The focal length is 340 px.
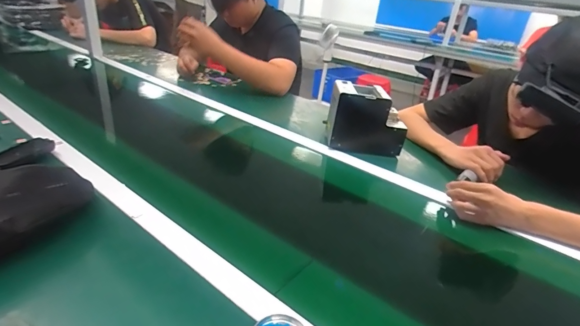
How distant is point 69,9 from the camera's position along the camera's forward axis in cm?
176.4

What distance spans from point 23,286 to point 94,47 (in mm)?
1459

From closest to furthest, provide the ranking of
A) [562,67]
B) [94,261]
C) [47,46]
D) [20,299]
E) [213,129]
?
[20,299]
[94,261]
[562,67]
[213,129]
[47,46]

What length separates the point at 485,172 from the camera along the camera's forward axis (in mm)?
739

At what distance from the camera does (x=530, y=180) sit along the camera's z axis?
876 millimetres

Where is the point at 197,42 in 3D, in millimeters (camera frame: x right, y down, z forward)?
(-300, -390, 1101)

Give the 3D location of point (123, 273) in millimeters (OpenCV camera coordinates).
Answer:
(-219, 145, 445)

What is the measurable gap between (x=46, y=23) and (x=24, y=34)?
0.365 ft

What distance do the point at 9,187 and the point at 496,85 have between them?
110.7 cm

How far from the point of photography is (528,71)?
66.2 cm

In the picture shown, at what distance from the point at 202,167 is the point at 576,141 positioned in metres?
1.359

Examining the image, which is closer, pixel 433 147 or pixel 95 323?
pixel 95 323

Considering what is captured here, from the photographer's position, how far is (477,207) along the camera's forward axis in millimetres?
616

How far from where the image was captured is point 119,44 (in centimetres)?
158.3

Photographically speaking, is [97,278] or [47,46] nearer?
[97,278]

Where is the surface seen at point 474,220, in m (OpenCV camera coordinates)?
(0.342, 0.106, 0.628)

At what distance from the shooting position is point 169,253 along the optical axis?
0.474 m

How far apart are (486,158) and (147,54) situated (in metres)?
1.349

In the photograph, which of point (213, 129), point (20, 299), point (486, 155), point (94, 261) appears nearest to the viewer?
point (20, 299)

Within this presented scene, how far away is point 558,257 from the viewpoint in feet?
1.955

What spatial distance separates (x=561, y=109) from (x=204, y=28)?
922 mm

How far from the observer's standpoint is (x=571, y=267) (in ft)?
1.926
